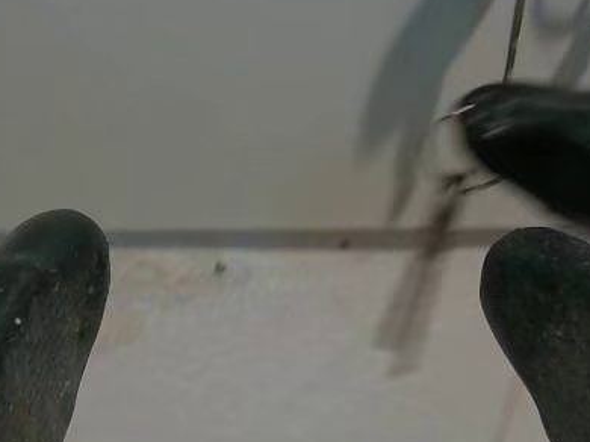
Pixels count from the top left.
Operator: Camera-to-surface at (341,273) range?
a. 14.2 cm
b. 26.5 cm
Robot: b
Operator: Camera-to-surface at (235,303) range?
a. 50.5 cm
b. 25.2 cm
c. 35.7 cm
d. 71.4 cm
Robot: b
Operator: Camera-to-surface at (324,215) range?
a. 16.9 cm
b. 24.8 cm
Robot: b
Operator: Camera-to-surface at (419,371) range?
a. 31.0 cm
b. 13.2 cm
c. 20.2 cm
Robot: a
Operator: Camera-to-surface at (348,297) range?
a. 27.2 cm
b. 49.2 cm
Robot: a
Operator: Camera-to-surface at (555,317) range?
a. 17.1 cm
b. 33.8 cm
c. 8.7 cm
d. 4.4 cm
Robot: c
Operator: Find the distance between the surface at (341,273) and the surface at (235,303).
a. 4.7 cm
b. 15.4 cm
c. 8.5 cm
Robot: a
